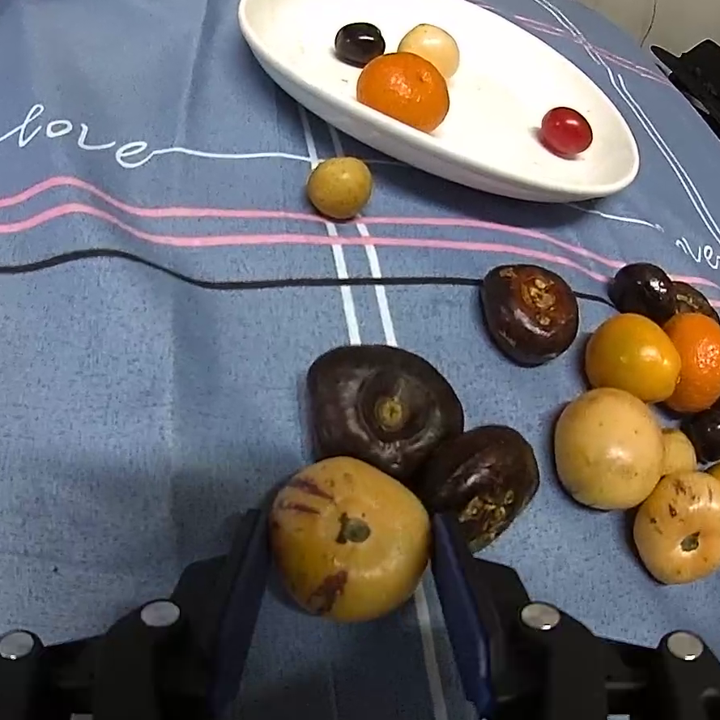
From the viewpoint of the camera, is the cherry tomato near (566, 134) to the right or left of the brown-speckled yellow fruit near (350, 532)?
Right
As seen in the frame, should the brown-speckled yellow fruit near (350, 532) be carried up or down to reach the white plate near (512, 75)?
Up
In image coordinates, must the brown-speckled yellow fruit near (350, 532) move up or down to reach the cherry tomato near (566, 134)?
Up
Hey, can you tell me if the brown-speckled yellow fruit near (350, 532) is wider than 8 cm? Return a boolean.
False
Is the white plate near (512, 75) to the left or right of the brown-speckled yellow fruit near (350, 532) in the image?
Right
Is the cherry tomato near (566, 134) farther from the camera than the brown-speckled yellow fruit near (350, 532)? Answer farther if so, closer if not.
Farther
